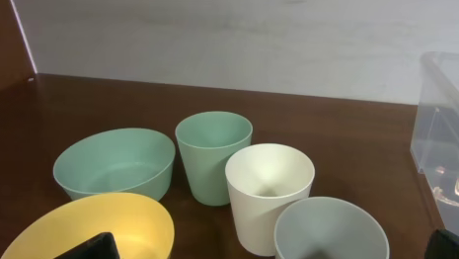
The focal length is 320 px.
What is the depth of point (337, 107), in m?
0.586
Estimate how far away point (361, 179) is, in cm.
40.6
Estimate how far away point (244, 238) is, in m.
0.290
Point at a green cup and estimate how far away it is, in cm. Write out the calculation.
Pixel: (212, 133)
Opposite edges: (214, 112), (214, 205)
Size in the image = 205 - 112 = 93 px
Physical size ≈ 10.3 cm
Depth = focal length * physical size / size in the image = 320 * 10.3 / 93 = 35.4 cm
